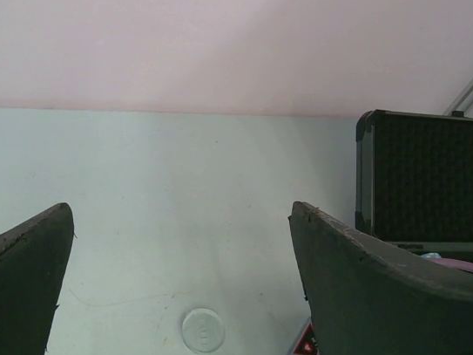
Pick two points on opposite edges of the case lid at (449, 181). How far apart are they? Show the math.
True size ≈ 20.3 cm
Opposite edges: (449, 242), (451, 117)
Size in pixels = √((451 − 449)² + (242 − 117)²) = 125 px
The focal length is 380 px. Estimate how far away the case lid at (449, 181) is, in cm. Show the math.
Depth = focal length × true size / size in pixels = 380 × 20.3 / 125 = 61.7 cm
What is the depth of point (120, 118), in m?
0.742
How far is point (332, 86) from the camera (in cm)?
81.4
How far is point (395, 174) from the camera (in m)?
0.584
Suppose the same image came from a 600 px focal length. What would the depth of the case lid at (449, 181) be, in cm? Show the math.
Depth = focal length × true size / size in pixels = 600 × 20.3 / 125 = 97.4 cm
